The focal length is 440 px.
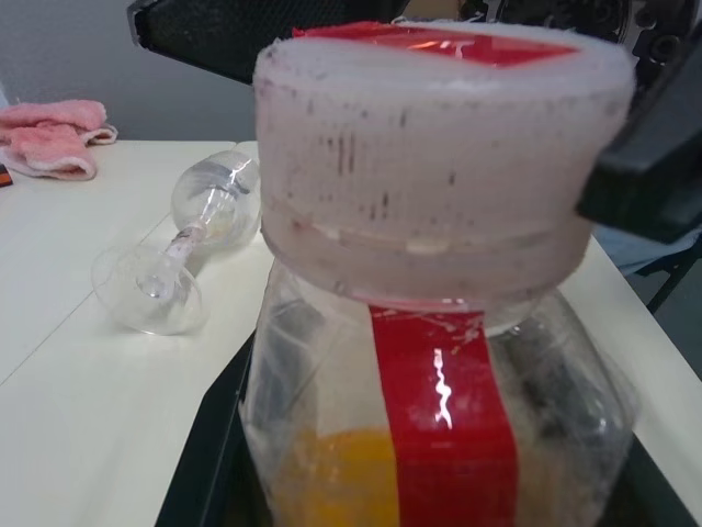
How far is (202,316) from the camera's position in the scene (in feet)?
0.95

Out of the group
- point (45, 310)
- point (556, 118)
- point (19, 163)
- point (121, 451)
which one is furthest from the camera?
point (19, 163)

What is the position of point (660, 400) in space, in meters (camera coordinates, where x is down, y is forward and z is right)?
(0.075, 0.240, 0.173)

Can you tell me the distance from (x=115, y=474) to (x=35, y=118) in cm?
57.1

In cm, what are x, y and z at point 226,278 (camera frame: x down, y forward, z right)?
(0.9, 33.0, -9.5)

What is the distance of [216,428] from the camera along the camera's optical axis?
0.201 feet

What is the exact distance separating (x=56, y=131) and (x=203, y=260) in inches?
15.10

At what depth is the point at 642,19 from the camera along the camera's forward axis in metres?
0.10

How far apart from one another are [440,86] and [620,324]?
0.31m

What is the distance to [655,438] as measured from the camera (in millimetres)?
220

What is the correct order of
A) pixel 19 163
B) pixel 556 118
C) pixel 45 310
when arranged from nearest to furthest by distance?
pixel 556 118
pixel 45 310
pixel 19 163

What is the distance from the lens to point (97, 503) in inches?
7.57

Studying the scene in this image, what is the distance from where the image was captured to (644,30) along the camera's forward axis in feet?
0.35

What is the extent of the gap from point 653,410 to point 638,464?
0.715 feet

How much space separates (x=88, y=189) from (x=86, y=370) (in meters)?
0.30

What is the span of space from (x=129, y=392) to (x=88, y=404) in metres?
0.02

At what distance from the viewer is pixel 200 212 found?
0.34 metres

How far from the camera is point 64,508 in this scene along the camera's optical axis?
0.625ft

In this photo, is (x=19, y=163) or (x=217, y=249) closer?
(x=217, y=249)

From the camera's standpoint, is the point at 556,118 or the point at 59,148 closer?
the point at 556,118

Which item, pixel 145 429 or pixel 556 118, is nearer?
pixel 556 118

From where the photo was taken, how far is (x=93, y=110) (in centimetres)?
60.0

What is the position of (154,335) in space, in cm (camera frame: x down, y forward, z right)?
(4.4, 27.8, -12.7)
